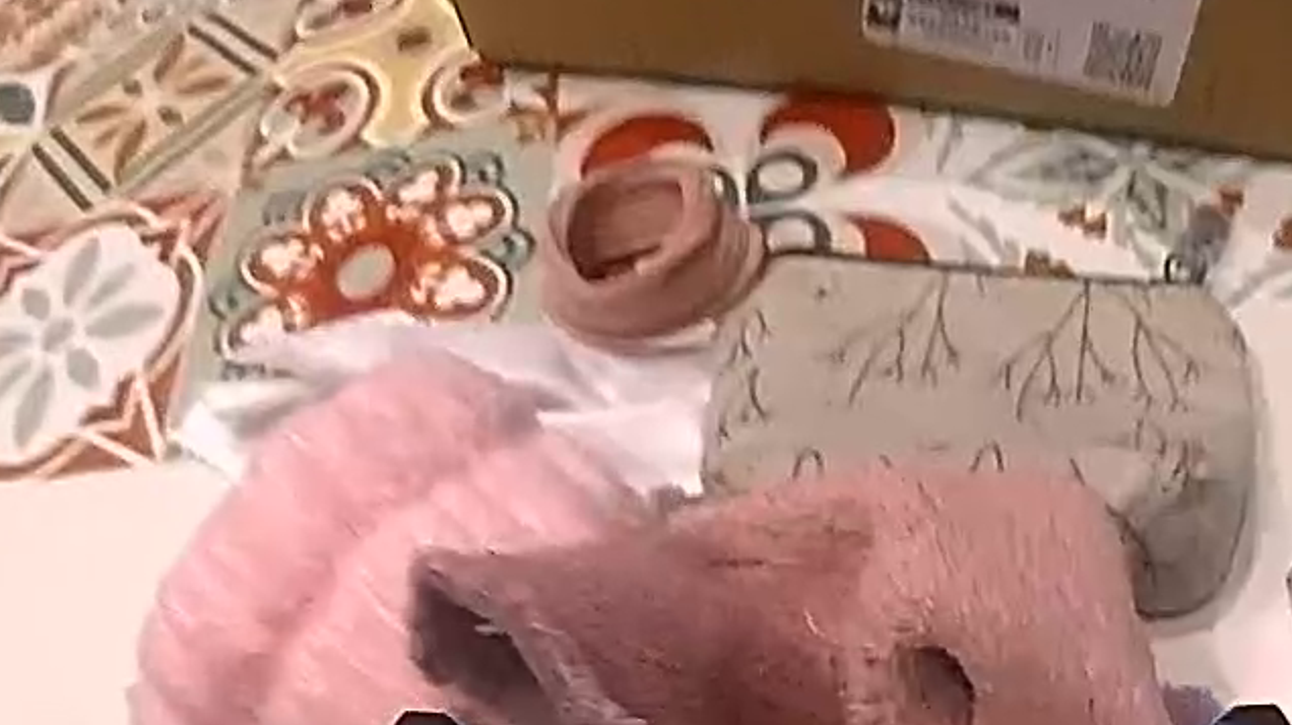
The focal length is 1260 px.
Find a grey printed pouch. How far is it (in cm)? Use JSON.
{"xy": [982, 399], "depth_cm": 22.3}
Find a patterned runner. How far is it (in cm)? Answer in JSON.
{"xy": [47, 297], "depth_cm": 28.6}
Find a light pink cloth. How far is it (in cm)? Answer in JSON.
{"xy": [332, 602], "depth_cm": 15.9}
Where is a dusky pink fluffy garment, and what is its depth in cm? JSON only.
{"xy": [860, 703], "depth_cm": 16.3}
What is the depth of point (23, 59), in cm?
37.1
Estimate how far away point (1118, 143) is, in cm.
28.8
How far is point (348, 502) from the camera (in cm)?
16.5
